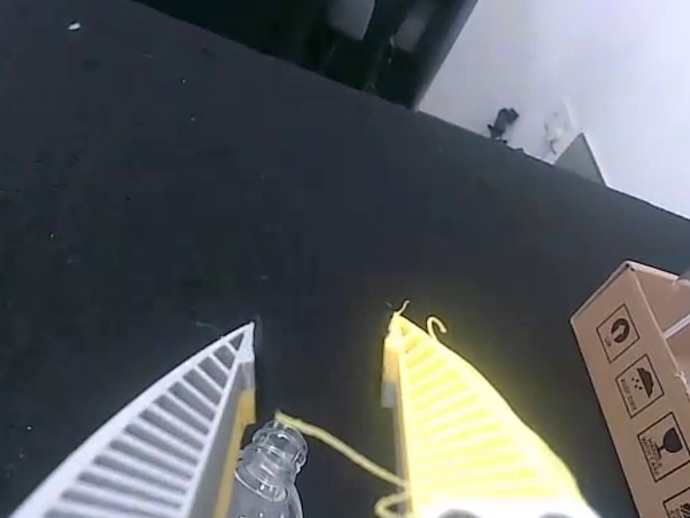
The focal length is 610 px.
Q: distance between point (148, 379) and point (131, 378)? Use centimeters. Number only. 0.6
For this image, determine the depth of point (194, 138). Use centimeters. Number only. 35.0
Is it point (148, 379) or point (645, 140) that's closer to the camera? point (148, 379)
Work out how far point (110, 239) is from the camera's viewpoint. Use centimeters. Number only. 27.3
